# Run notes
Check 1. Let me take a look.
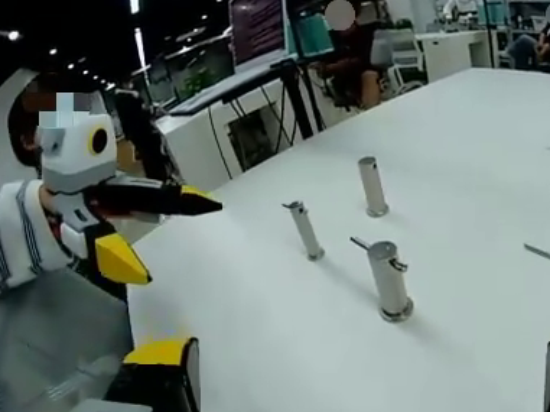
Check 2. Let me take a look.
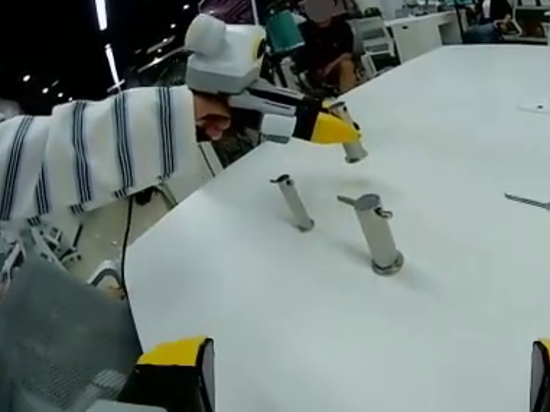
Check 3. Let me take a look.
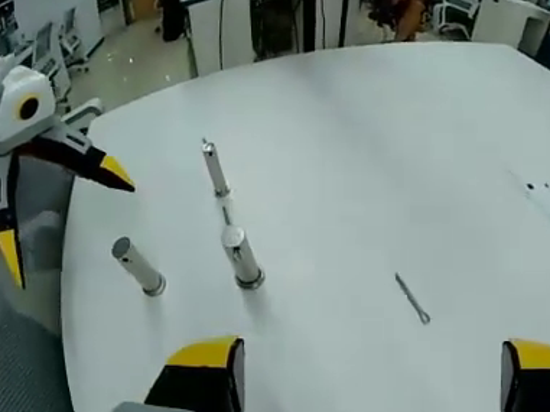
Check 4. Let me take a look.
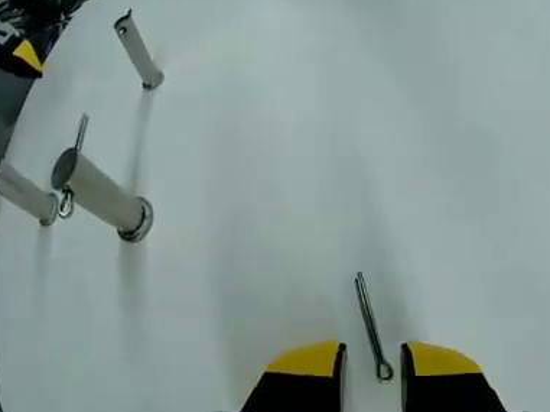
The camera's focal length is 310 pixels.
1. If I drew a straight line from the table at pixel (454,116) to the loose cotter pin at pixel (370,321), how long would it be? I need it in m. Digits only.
0.135
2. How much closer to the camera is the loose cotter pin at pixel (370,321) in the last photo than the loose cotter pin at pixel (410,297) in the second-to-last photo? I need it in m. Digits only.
0.109
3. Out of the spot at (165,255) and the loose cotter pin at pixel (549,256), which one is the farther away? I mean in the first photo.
spot at (165,255)
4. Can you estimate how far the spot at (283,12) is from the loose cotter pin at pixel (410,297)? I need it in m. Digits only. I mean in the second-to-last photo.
2.507
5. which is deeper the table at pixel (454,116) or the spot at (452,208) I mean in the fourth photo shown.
table at pixel (454,116)
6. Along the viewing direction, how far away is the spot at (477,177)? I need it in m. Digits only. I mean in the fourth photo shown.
0.145
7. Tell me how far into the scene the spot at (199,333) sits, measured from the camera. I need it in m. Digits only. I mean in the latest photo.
0.140
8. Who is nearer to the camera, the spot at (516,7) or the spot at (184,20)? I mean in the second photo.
spot at (516,7)
